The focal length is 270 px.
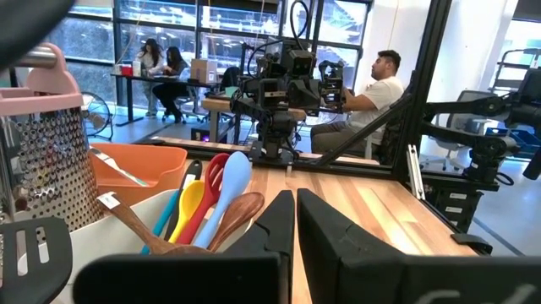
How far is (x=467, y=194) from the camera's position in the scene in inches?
30.05

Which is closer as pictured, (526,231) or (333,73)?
(333,73)

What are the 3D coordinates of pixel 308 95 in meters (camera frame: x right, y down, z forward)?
(0.072, -0.120, 0.552)

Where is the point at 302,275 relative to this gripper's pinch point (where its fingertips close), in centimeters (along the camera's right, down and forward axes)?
(3.0, 14.4, 25.7)

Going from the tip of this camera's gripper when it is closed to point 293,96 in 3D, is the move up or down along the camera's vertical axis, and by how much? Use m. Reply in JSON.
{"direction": "up", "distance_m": 0.141}

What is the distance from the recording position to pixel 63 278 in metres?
0.178

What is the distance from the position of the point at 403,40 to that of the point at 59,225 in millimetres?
5116

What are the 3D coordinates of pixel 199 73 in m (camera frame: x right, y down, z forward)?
(-1.073, -1.211, 4.055)

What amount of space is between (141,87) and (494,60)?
5.449m

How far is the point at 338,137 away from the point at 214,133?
1070mm

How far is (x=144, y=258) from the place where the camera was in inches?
1.37

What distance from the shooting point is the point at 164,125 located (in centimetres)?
426.8

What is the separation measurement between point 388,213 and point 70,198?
0.545 m

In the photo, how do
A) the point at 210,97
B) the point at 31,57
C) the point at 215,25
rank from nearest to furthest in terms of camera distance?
the point at 31,57, the point at 210,97, the point at 215,25

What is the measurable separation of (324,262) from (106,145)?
0.596 meters

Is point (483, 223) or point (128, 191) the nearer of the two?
point (128, 191)

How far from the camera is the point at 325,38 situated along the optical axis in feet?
15.509

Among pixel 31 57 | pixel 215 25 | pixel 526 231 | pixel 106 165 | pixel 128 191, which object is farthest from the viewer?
pixel 215 25

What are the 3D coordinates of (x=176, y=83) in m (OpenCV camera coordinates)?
(-1.442, -1.074, 4.103)

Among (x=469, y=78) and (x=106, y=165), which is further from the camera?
(x=469, y=78)

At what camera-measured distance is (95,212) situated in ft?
1.221

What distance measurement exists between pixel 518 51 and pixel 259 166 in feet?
17.186

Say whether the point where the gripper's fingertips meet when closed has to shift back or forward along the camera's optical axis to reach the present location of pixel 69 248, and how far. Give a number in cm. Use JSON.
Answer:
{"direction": "forward", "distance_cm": 9.4}

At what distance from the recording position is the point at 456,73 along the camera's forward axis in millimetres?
4012

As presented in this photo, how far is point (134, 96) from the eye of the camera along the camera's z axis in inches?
180.88

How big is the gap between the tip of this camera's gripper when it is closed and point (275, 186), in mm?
534

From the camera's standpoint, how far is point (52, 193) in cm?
30.3
